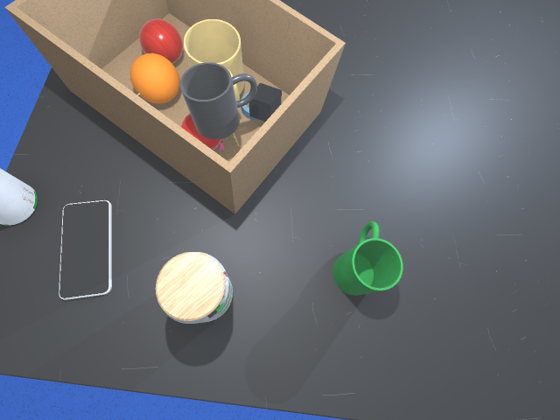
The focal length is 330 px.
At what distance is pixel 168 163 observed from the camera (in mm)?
566

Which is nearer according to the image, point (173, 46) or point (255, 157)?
point (255, 157)

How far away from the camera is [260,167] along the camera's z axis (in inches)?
19.83

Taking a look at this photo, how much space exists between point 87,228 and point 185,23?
442mm

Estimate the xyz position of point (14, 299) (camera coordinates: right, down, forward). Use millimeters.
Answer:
(-390, 132, 486)

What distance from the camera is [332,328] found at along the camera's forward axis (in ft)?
1.692

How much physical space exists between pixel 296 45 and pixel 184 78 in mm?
190

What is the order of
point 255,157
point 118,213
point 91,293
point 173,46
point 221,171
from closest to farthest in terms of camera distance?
point 221,171 → point 255,157 → point 91,293 → point 118,213 → point 173,46

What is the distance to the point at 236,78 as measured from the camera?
0.461 m

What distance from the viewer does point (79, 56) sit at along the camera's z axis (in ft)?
1.395

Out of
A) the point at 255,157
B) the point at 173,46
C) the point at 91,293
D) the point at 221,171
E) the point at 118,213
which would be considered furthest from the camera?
the point at 173,46

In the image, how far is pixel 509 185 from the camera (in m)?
0.626

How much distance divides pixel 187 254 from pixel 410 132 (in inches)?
19.15

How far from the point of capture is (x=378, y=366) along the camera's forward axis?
0.505m

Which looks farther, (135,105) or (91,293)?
(91,293)

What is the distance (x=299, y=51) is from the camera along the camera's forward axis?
1.733ft

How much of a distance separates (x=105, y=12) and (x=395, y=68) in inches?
21.55

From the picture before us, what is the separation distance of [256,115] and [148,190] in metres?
0.225

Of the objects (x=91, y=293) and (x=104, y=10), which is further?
(x=104, y=10)

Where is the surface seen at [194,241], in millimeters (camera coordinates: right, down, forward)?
(-139, 50, 537)

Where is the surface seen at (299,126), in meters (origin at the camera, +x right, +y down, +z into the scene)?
(0.033, -0.141, 0.557)

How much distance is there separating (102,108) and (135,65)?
0.290ft

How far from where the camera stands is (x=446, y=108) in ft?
2.185
